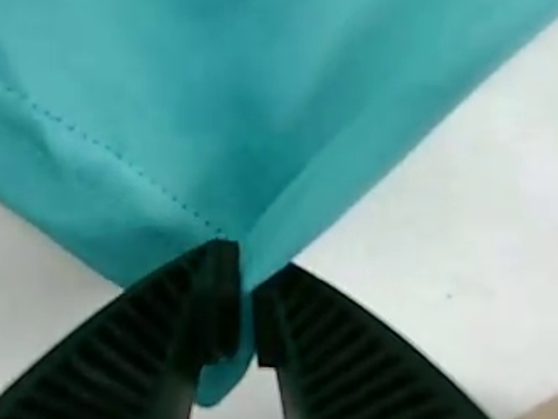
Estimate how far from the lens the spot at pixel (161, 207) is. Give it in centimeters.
Approximately 14cm.
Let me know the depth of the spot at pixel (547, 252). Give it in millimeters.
154mm, roughly.
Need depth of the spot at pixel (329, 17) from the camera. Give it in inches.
Approximately 5in.
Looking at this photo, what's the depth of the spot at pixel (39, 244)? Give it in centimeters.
Around 15cm.
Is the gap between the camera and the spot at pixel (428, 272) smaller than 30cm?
Yep.
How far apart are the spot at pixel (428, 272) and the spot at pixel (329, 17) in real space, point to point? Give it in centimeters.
My estimate is 6cm.
